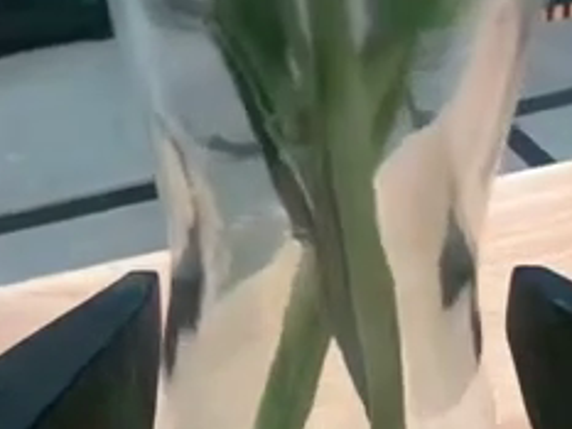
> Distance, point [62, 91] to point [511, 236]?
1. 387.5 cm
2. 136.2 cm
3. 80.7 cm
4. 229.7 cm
4
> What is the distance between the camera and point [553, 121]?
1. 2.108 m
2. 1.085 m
1
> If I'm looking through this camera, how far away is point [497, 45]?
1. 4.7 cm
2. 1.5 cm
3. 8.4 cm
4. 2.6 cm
3
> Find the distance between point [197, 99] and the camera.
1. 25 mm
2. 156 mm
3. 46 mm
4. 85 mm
4
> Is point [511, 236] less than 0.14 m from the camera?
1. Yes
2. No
2
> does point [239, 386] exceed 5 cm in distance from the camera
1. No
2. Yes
2
